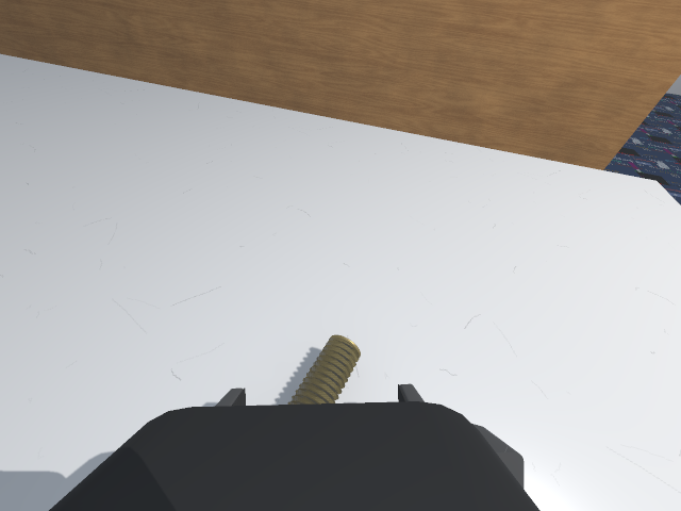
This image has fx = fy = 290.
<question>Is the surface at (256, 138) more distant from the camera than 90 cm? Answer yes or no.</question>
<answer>no</answer>
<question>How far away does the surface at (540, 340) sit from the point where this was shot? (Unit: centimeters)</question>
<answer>19.2 cm</answer>
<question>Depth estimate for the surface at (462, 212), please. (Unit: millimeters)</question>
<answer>286 mm</answer>
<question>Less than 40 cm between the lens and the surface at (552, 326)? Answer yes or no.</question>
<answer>yes</answer>
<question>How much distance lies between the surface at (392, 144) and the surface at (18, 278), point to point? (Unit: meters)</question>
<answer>0.371 m</answer>
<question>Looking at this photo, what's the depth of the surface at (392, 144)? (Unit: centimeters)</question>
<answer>37.8 cm</answer>
